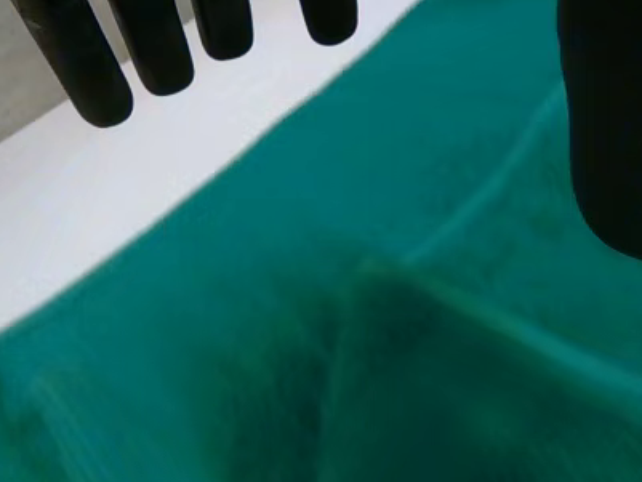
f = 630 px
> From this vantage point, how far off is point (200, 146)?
43.1 centimeters
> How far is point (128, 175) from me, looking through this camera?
44.4 centimeters
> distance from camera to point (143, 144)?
47.8 centimeters
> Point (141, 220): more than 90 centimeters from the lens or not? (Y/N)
N
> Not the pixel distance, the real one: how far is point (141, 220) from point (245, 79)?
16.5 centimeters
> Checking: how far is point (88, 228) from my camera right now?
40.6 centimeters
